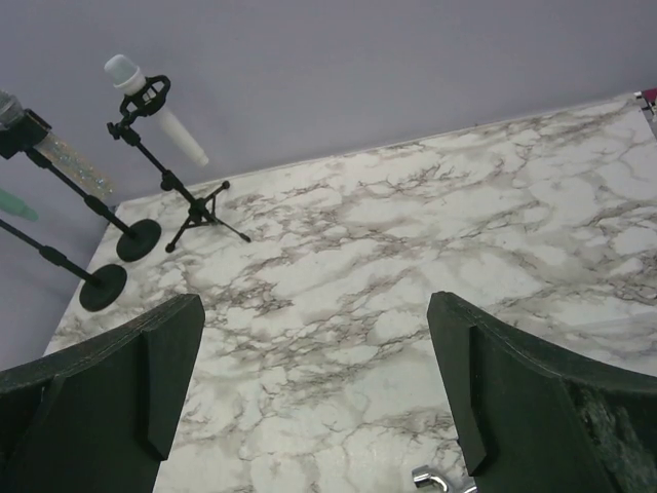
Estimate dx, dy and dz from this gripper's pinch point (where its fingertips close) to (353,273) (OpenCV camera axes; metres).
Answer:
(0.042, 0.020, 0.494)

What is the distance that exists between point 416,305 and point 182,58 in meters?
0.57

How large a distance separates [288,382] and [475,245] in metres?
0.34

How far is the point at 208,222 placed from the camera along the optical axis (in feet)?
2.69

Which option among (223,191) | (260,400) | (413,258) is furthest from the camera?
(223,191)

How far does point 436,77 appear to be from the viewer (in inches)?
26.21

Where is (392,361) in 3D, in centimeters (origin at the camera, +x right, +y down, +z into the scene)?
(8.2, 15.1, 54.1)

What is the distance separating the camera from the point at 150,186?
971 millimetres

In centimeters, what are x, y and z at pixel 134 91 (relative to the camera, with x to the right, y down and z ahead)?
(-32.0, -25.6, 65.2)

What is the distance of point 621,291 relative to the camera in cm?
48.7

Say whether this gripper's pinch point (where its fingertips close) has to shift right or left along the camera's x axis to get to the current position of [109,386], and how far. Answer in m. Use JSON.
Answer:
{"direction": "left", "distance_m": 0.042}

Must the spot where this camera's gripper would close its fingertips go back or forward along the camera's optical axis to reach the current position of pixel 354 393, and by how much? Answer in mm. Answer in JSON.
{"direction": "forward", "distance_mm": 385}

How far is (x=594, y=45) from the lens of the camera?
59.7 centimetres

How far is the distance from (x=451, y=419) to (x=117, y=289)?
26.83 inches

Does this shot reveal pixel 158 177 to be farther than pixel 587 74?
Yes

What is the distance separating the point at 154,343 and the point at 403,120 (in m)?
0.71

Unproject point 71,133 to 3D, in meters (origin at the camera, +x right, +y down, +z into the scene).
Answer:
(-0.559, -0.249, 0.857)

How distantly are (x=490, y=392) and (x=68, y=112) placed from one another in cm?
96.7

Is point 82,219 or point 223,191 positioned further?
point 82,219

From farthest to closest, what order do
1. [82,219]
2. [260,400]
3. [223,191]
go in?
[82,219], [223,191], [260,400]

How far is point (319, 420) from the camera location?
531mm

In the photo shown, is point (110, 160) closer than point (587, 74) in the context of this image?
No

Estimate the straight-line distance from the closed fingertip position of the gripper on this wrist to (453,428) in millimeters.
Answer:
402

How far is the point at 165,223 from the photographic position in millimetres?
899

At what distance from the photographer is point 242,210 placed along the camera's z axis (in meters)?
0.83

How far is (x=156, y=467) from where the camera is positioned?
110mm

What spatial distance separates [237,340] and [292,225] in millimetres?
230
